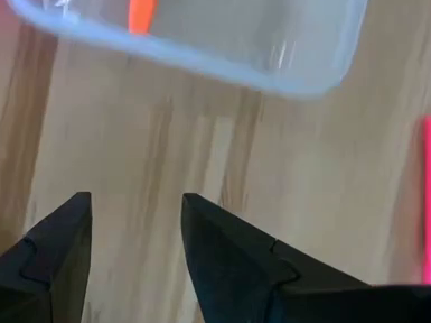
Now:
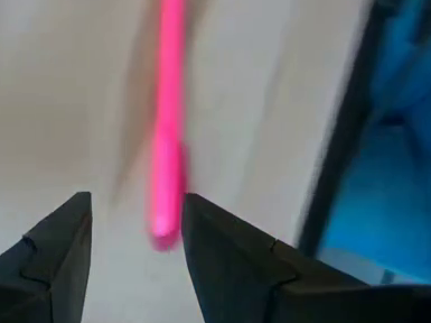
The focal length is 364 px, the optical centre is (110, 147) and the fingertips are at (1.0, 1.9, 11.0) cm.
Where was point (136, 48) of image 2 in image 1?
[401, 195]
